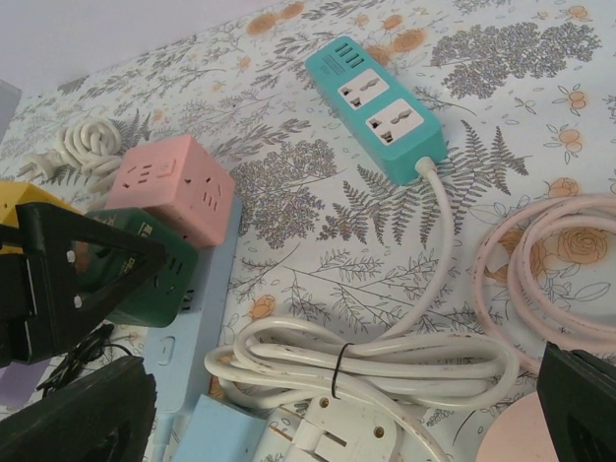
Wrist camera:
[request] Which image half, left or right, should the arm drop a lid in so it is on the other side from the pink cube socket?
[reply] right
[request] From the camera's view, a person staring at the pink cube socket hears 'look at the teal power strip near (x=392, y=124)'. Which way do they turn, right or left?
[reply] right
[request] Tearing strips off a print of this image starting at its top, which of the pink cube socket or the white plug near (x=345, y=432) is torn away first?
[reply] the pink cube socket
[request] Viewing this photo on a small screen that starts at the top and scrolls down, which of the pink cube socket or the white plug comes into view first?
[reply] the pink cube socket
